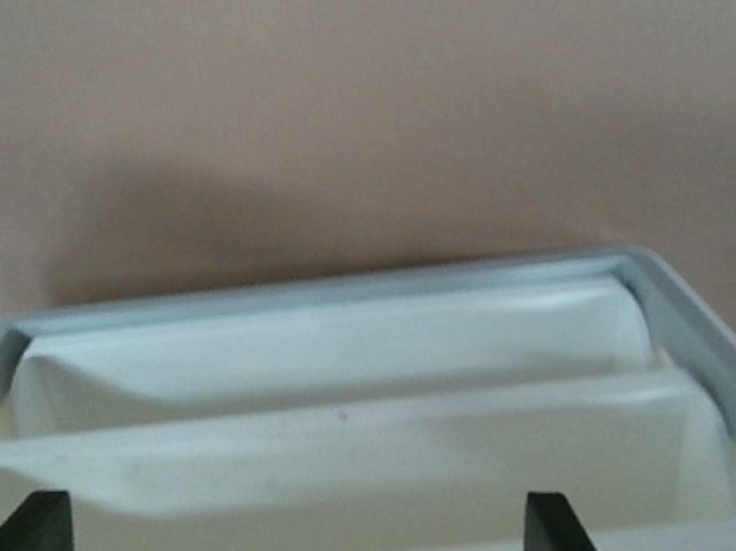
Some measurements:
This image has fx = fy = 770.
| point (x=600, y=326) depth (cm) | 31.5 |
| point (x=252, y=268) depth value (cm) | 33.3 |
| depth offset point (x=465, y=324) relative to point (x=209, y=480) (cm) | 5.7 |
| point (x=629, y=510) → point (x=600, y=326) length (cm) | 7.6 |
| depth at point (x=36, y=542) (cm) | 13.3 |
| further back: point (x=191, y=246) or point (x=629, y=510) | point (x=191, y=246) |
